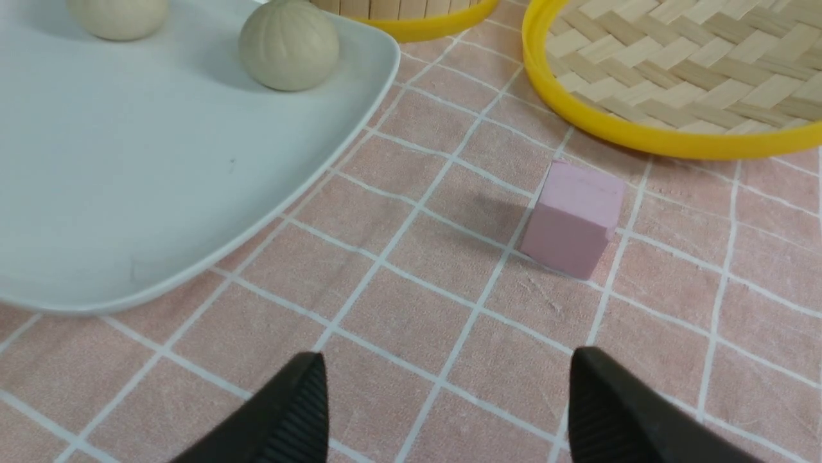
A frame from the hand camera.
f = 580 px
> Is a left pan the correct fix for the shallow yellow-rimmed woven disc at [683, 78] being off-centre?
no
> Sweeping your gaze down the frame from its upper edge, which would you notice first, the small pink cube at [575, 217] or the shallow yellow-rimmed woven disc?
the shallow yellow-rimmed woven disc
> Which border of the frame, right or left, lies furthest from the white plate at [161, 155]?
right
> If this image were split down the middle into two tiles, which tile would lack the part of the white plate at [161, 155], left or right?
right
